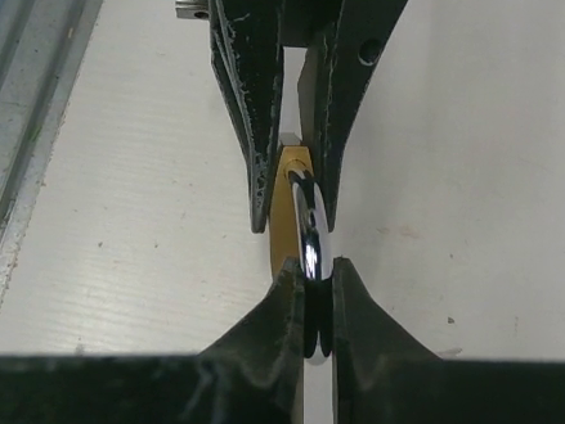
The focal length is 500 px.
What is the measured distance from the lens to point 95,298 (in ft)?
0.876

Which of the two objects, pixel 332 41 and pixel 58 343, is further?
pixel 58 343

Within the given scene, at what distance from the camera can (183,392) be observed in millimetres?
34

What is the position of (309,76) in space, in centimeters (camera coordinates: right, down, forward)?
(1.0, -5.1, 18.8)

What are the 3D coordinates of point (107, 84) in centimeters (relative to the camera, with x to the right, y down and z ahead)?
(-10.1, -7.4, 29.8)

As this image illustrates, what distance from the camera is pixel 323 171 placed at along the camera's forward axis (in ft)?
0.600

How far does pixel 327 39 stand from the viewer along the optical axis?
16.1 centimetres

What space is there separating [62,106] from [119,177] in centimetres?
5.7

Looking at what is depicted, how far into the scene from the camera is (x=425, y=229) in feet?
0.902

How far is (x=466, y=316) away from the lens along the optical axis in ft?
0.861

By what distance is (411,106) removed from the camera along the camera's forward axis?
29.4 cm

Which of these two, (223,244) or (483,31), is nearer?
(223,244)

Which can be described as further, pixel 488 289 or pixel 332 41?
pixel 488 289

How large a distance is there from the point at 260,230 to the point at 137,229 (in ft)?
0.341

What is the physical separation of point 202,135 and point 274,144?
0.407ft

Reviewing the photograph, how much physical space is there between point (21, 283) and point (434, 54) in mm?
267

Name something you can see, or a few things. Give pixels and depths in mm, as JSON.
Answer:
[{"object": "chrome shackle", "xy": [312, 235], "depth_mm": 131}]

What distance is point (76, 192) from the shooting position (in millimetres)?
281
